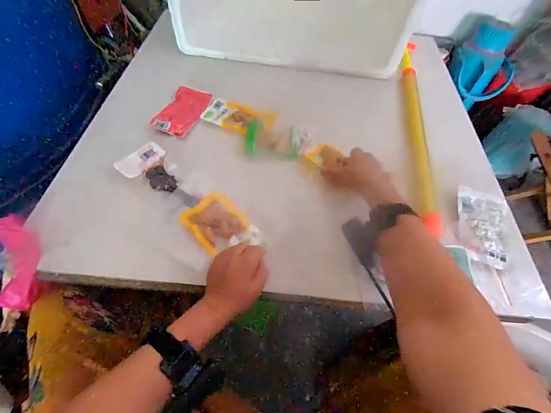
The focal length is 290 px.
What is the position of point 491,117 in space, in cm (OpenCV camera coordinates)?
(82.0, -34.0, 108.1)

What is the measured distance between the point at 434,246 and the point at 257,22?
63.5 cm

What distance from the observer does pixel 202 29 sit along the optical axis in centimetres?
66.0

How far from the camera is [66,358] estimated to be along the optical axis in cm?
38.2

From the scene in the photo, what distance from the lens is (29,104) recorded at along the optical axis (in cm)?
74.2

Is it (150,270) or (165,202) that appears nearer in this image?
(150,270)

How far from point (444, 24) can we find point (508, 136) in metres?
0.57

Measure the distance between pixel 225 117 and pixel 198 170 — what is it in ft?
0.50

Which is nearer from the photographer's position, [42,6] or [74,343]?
[74,343]

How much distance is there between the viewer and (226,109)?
1.983ft

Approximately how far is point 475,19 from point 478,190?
33.33 inches

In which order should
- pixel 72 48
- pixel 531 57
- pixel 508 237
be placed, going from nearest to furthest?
pixel 508 237, pixel 72 48, pixel 531 57

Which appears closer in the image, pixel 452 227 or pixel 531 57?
pixel 452 227

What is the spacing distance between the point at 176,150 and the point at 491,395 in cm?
52.3

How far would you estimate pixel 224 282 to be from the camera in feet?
1.24

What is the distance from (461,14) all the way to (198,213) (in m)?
1.38

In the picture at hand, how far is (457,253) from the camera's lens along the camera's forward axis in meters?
0.44

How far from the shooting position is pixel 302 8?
651mm

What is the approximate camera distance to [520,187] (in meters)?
1.04

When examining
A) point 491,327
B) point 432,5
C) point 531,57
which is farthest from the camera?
point 432,5

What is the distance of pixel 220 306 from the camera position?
36.2 centimetres

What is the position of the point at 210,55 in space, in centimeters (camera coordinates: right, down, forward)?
(-16.1, -37.1, 69.4)

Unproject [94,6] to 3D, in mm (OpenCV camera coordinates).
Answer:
(-590, -653, 921)
